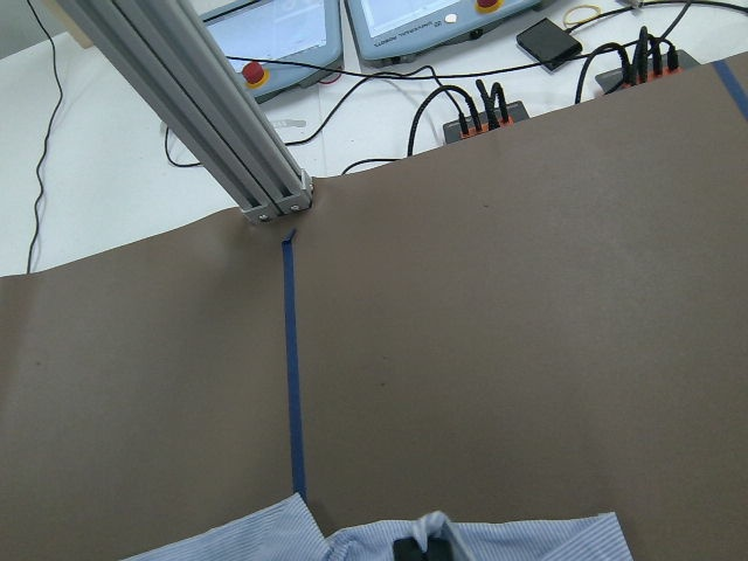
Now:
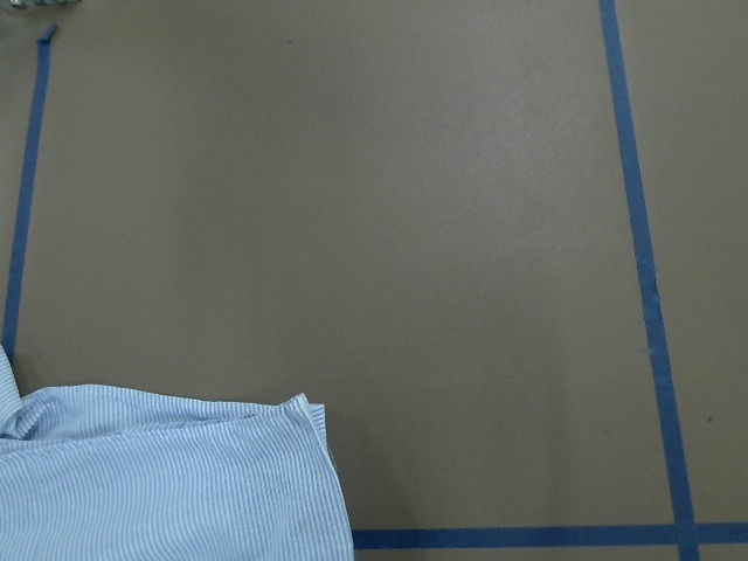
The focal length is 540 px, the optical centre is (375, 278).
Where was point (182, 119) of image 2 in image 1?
[413, 281]
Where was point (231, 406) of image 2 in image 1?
[523, 525]
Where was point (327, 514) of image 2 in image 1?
out of view
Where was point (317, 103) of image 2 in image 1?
[525, 247]
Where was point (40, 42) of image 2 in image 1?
[283, 243]
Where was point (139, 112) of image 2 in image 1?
[375, 282]
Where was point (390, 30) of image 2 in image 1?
[572, 180]
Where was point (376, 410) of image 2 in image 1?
[669, 511]
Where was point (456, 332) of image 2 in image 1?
[724, 424]
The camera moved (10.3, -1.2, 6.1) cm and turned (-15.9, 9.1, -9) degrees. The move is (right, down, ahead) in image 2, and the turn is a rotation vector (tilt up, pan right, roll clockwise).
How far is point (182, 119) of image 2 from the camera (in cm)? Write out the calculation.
Match in image 1: (413, 281)
Lens distortion: small
Without the rotation = (413, 281) rotated by (15.9, -9.1, 9) degrees = (338, 127)
Disparity in x = 338 − 182 = 156 px
Pixels from centre = 338 − 375 = -37 px
Depth = (focal length × move right − pixels from centre × move ahead) ÷ disparity = (540 × 10.3 − (-37) × 6.1) ÷ 156 = (5562 − (-225.7)) ÷ 156 = 5787.7 ÷ 156 = 37.1 cm
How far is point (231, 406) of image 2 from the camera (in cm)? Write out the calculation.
Match in image 1: (523, 525)
Lens distortion: small
Without the rotation = (523, 525) rotated by (15.9, -9.1, 9) degrees = (401, 368)
Disparity in x = 401 − 231 = 170 px
Pixels from centre = 401 − 375 = 26 px
Depth = (focal length × move right − pixels from centre × move ahead) ÷ disparity = (540 × 10.3 − 26 × 6.1) ÷ 170 = (5562 − 158.6) ÷ 170 = 5403.4 ÷ 170 = 31.8 cm
